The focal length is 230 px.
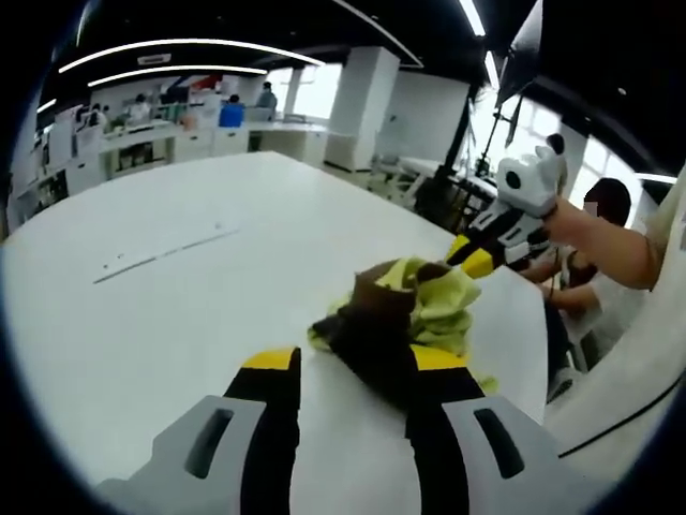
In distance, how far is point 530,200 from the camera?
0.198 meters

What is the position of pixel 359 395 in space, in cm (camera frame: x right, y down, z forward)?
(0.7, 13.4, 18.6)

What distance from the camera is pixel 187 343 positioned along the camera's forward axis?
0.573 feet

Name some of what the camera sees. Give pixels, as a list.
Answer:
- seated person (606,209)
- white table (161,322)

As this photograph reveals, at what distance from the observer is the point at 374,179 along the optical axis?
341.6 cm

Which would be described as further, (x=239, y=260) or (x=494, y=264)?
(x=239, y=260)

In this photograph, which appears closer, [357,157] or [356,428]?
[356,428]

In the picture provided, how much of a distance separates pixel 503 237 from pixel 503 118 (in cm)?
162.4

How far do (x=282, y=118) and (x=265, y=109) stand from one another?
0.859m

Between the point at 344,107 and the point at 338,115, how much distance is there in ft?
0.667

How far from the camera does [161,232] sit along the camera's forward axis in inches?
11.71

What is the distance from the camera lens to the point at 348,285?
0.316m

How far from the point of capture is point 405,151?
4.239 meters

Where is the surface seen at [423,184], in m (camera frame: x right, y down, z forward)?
(0.658, -0.640, 1.969)

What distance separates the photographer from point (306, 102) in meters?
4.466

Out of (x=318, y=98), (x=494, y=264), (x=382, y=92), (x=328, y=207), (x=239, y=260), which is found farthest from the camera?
(x=318, y=98)

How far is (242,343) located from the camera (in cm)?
20.0

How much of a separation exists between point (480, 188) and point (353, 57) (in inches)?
167.49
